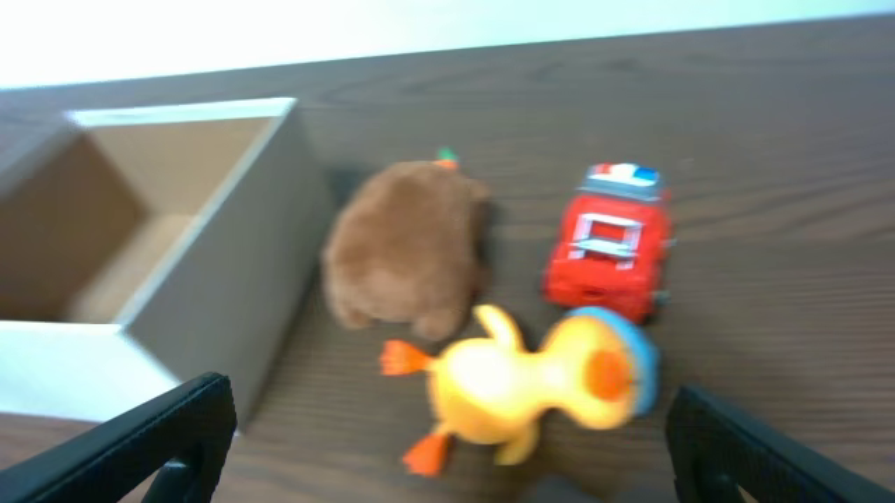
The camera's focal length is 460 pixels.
Question: In the photo, does the brown furry toy at column 402, row 264 lie right or left of the red toy car?
Answer: left

Question: In the image, should the duck toy at column 498, row 383 move up or down to reach the red toy car?
Answer: up

Question: Which way — left or right — should the gripper slide to line up with the duck toy at column 498, row 383?
Answer: right

